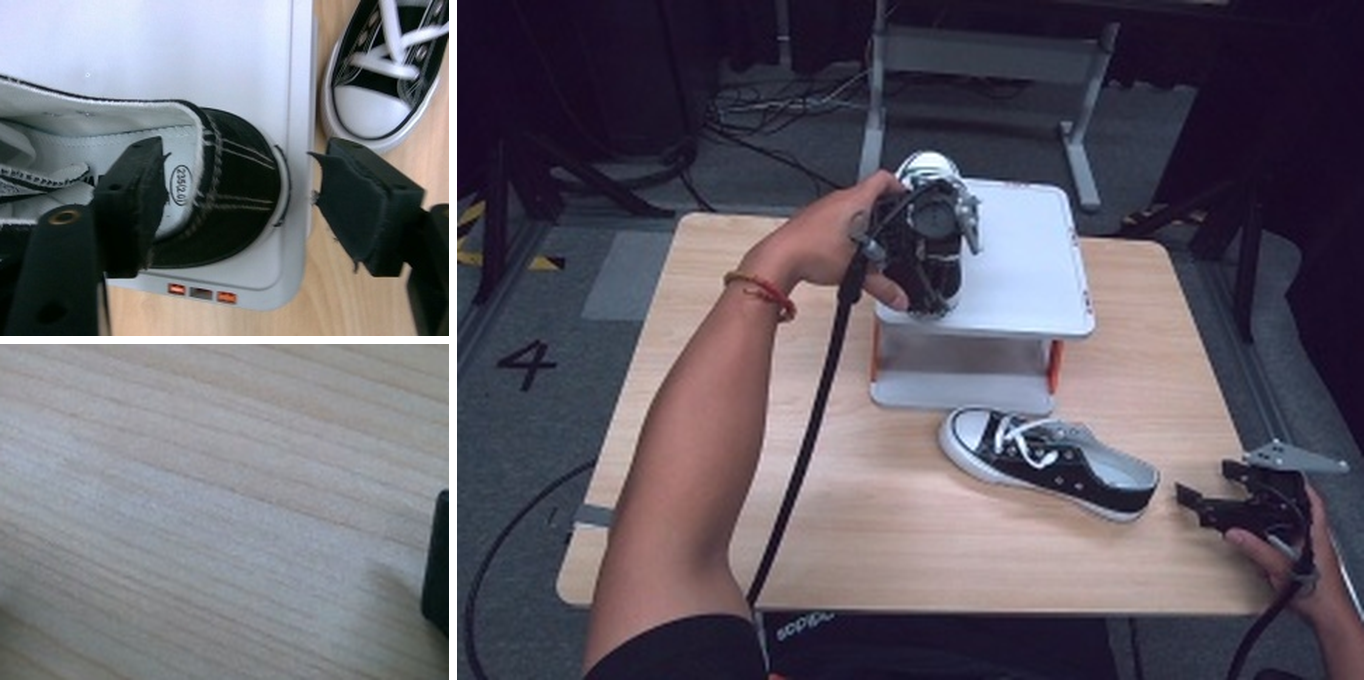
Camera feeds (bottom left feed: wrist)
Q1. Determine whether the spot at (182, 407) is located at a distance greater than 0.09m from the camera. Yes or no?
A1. yes

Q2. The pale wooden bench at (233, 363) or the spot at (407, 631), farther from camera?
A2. the pale wooden bench at (233, 363)

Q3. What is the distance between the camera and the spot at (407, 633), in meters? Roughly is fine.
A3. around 0.11m

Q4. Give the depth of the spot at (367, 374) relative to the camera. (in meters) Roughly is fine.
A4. around 0.14m

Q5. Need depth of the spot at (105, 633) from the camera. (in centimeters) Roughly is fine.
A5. around 10cm

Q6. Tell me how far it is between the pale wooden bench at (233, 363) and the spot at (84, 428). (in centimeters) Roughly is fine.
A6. around 4cm

